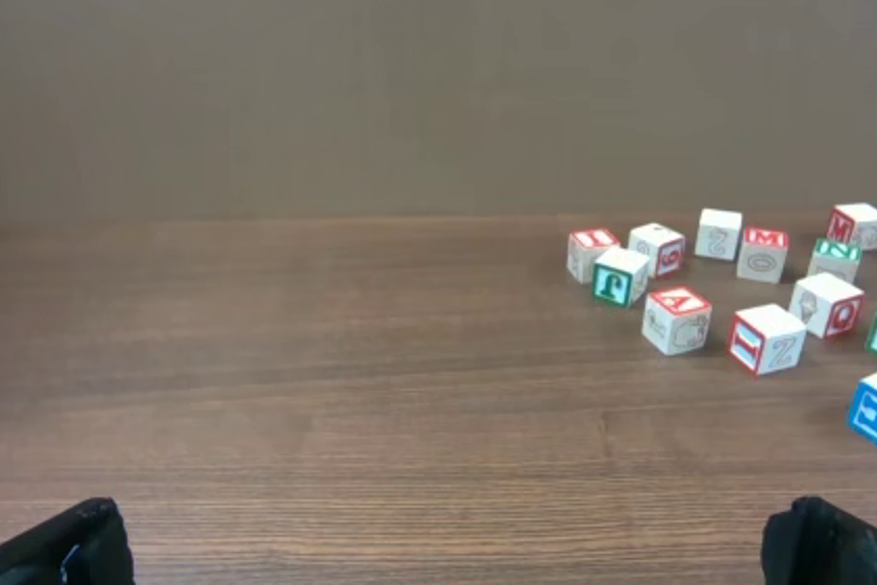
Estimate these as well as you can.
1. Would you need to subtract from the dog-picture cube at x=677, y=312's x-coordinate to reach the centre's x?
yes
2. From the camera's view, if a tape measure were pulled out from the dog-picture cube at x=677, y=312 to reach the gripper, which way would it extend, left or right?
left
